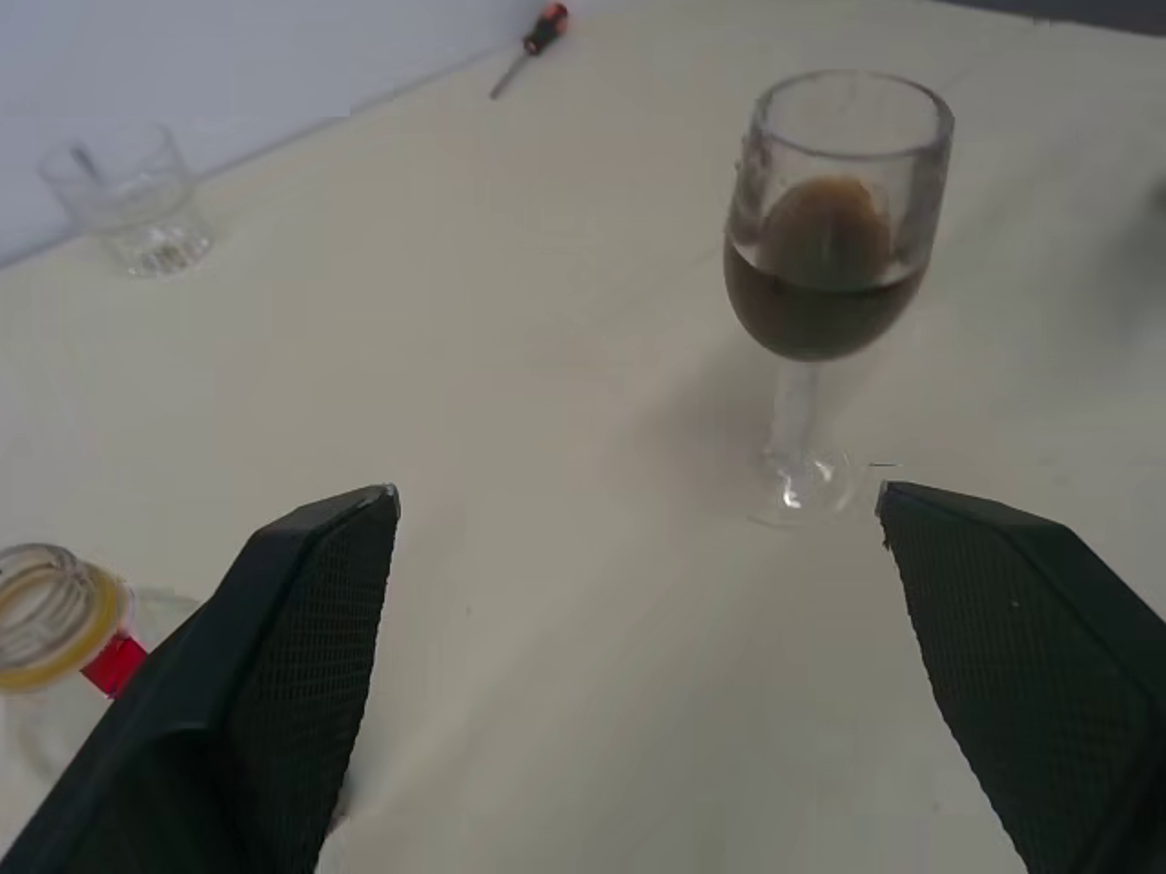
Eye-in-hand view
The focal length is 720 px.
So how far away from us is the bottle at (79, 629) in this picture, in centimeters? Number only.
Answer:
17.4
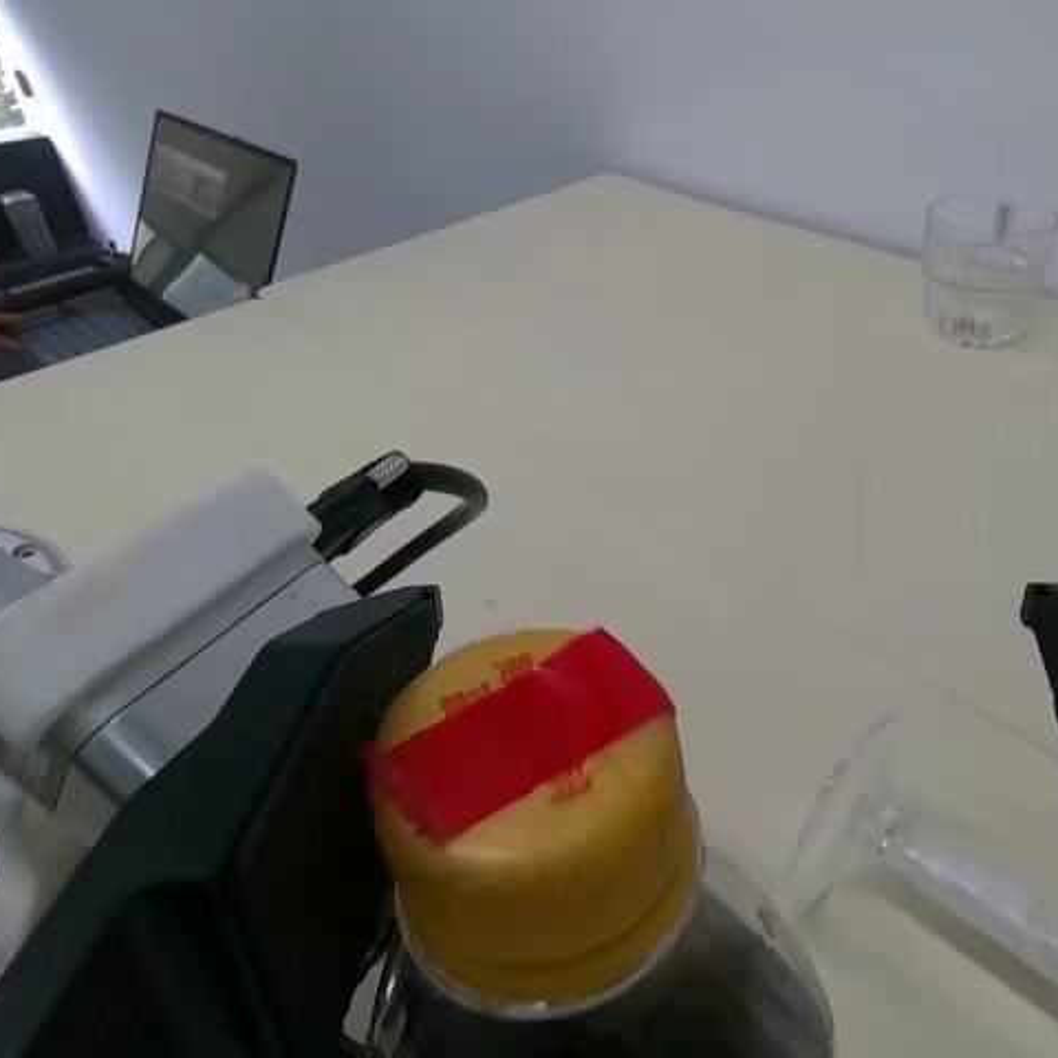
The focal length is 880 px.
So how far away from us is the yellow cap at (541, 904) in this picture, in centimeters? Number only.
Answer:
6.7
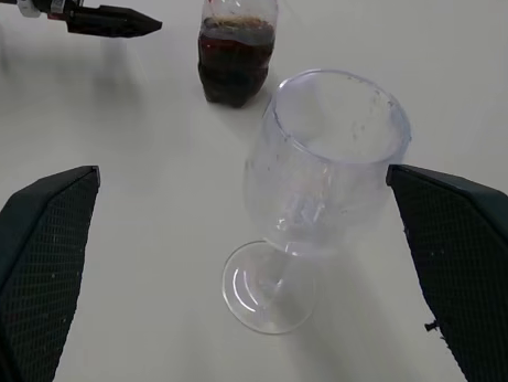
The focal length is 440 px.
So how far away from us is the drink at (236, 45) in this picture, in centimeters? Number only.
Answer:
37.0
